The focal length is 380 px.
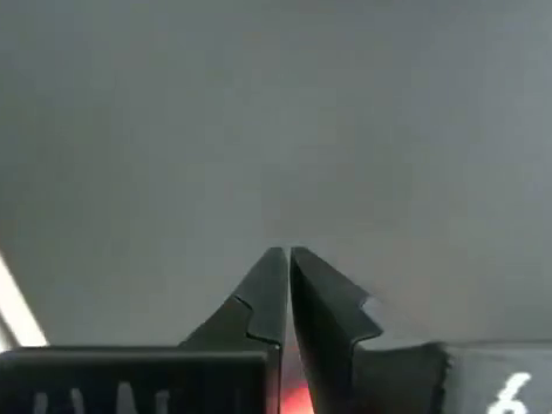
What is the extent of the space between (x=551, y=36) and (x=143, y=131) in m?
0.26

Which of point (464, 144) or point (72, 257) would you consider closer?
point (464, 144)

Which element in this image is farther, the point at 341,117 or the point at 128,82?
the point at 128,82

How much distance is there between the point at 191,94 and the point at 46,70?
12.9 centimetres

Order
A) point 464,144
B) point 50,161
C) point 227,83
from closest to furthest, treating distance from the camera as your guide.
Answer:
point 464,144, point 227,83, point 50,161

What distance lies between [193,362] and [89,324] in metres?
0.32

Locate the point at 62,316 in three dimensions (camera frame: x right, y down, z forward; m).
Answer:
(-0.182, 0.093, 0.318)

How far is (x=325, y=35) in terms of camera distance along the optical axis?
0.25 meters

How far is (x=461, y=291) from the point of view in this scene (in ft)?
0.79

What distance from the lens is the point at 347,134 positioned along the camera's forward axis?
0.25 metres

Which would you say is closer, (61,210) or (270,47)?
(270,47)

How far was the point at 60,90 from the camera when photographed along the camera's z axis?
29.4cm

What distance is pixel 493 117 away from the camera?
23.1 centimetres

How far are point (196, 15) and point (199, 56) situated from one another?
2.8 cm

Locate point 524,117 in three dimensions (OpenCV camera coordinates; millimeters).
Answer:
(145, -52, 227)

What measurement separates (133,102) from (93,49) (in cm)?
5.4

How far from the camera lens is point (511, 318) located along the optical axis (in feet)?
0.77

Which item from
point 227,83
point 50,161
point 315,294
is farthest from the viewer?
point 50,161

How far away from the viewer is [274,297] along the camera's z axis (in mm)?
77

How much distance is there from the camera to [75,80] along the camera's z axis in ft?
0.95

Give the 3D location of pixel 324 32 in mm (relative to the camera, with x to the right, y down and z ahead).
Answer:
(31, -113, 247)

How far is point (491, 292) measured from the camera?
0.773 ft

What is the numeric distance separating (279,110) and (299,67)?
3.1 cm
